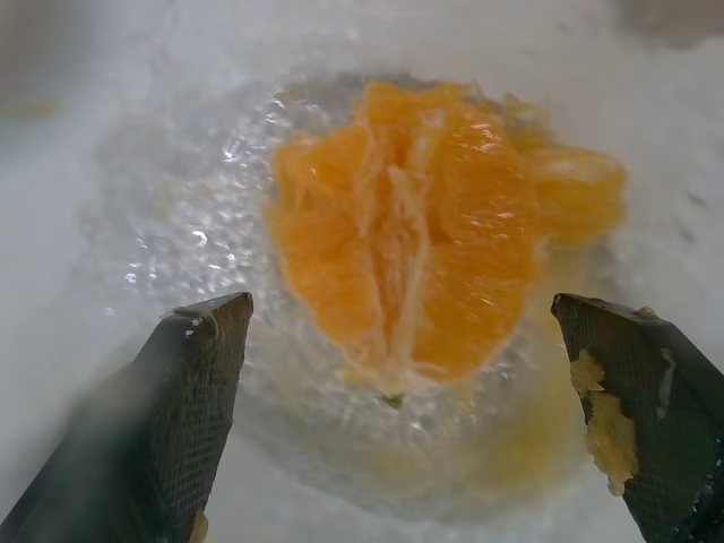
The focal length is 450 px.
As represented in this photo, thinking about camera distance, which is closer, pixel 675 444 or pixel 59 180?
pixel 675 444

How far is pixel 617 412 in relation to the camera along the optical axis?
0.257ft

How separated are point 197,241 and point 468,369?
102 mm

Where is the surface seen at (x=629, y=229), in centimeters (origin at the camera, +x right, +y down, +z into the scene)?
(6.9, -1.2, 11.4)

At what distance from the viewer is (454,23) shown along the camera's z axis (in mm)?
131

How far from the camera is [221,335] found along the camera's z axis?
0.084 meters

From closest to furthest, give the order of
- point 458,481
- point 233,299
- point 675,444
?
point 675,444 < point 233,299 < point 458,481

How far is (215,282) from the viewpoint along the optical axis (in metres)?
0.152

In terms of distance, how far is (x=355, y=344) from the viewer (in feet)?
0.358

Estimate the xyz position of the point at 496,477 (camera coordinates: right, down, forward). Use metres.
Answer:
(0.036, 0.056, 0.120)

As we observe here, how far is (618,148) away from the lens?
116mm

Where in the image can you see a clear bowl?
[170, 215]

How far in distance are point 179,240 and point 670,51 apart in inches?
6.17

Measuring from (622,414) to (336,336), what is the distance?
0.062 m

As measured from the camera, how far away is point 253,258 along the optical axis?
148mm

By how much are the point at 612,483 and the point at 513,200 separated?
6.0 centimetres

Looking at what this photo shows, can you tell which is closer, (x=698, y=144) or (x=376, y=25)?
(x=698, y=144)

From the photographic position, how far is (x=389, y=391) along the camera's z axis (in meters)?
0.112
